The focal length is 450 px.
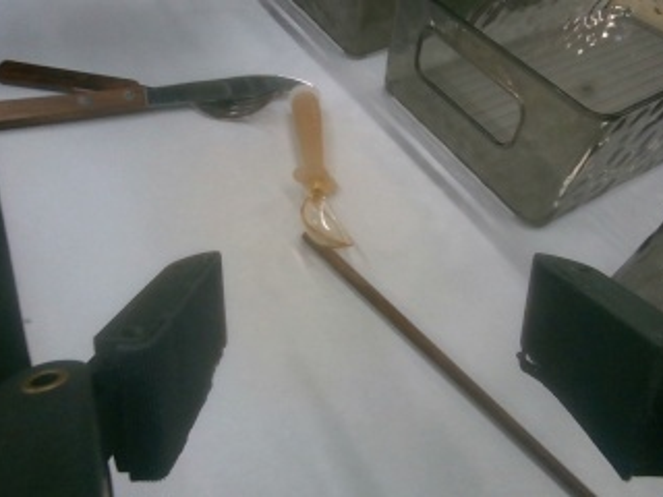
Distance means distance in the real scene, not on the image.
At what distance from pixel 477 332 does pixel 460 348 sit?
1.2 centimetres

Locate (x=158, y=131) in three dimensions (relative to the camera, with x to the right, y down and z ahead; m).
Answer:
(-0.109, -0.074, 0.284)

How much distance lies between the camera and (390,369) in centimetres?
19.8

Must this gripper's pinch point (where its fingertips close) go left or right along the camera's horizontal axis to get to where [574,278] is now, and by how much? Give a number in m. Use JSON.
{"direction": "right", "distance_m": 0.037}

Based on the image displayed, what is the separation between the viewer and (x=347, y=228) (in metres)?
0.243

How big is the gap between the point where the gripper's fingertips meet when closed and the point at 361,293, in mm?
108

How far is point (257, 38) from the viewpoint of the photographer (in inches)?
13.76

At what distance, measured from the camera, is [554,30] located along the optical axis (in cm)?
36.7

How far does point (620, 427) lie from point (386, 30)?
318 millimetres

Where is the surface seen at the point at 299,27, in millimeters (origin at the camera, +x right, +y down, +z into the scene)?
(-26, -176, 359)

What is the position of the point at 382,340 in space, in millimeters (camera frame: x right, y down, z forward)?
(23, 42, 206)

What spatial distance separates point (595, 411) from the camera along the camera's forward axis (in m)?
0.078

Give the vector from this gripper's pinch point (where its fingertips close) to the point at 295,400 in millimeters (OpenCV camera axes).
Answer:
(-24, 57, 77)

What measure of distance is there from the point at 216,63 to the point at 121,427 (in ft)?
1.026

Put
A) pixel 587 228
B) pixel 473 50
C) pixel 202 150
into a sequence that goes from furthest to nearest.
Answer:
pixel 202 150 > pixel 587 228 > pixel 473 50

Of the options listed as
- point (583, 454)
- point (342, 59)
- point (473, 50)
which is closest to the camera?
point (583, 454)

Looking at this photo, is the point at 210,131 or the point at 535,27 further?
the point at 535,27

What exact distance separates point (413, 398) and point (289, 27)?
0.301 meters

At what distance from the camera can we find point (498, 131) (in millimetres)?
245

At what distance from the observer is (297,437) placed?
0.180 m

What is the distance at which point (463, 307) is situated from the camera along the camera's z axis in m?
0.217

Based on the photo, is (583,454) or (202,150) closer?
(583,454)

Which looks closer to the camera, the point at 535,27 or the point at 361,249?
the point at 361,249

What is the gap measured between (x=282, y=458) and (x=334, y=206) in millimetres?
133

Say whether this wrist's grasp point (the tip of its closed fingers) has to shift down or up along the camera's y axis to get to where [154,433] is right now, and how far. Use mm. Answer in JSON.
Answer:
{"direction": "down", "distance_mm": 21}

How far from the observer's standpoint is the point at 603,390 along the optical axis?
0.076 m

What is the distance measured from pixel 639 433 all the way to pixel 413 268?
0.162m
